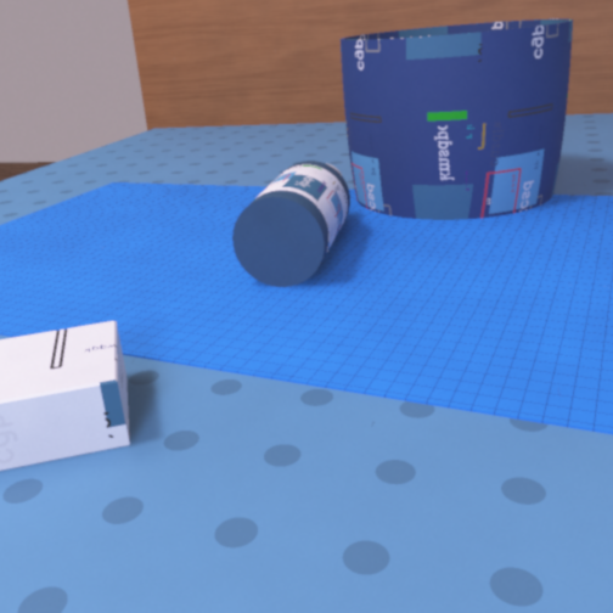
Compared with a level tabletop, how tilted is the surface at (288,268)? 90°.
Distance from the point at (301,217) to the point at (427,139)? 135 mm.
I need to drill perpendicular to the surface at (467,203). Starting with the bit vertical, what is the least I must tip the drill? 83°.
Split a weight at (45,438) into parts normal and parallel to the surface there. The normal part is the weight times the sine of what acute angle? 0°.
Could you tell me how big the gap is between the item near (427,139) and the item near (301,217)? 22 mm.
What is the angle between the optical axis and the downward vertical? 67°.
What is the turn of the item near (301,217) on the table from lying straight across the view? 78°.
